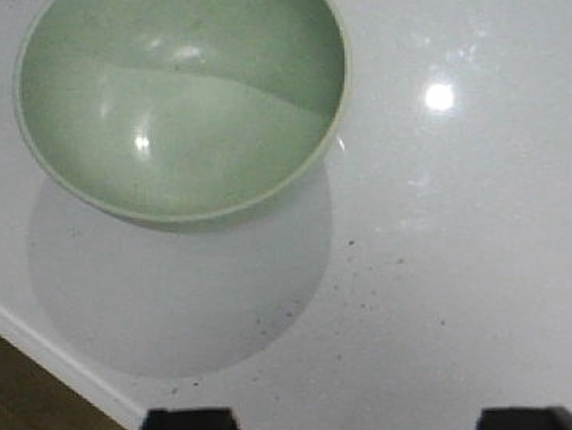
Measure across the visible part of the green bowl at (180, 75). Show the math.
Real size ~ 12.9 cm
Edges: (16, 79), (345, 79)
Apparent size = 345 - 16 = 329 px
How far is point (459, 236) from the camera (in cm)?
35.3
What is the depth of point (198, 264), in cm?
34.7
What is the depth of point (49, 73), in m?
0.323
